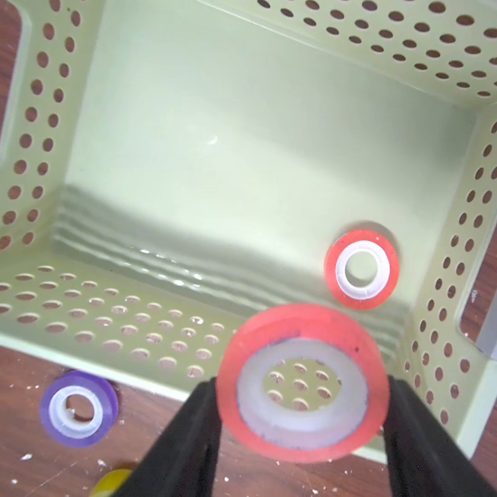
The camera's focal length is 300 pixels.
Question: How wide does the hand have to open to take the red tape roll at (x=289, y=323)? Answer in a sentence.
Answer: The red tape roll at (x=289, y=323) is approximately 4.7cm in width.

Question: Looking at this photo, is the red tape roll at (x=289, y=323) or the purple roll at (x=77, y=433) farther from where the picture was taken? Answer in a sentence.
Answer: Out of the red tape roll at (x=289, y=323) and the purple roll at (x=77, y=433), the one further from the camera is the purple roll.

